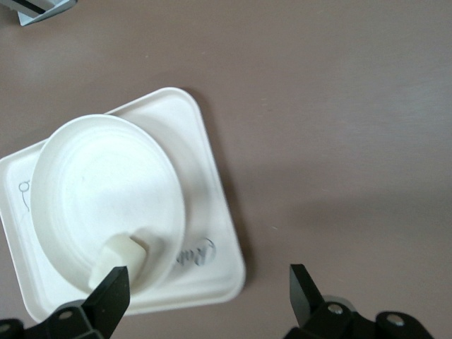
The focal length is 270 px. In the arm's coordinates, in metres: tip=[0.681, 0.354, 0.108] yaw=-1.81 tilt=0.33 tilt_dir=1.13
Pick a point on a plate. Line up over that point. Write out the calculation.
Plate: pixel (106, 181)
Where the gripper would land: (251, 226)
Gap right in the picture ≈ -0.162 m
Gap up in the picture ≈ 0.042 m
Picture right, in the arm's axes = (cos(yaw), sin(yaw)) = (cos(-1.81), sin(-1.81)) = (-0.237, -0.972)
Picture up, in the arm's axes = (-sin(yaw), cos(yaw)) = (0.972, -0.237)
Move = gap right × picture right + gap up × picture up = -0.162 × (-0.237, -0.972) + 0.042 × (0.972, -0.237) = (0.079, 0.148) m
Target = tip + move = (0.681, 0.354) + (0.079, 0.148) = (0.760, 0.502) m
Length of the move = √(0.079² + 0.148²) = 0.168 m
Lined up already (within 0.02 m)? 0.168 ≥ 0.02, so no
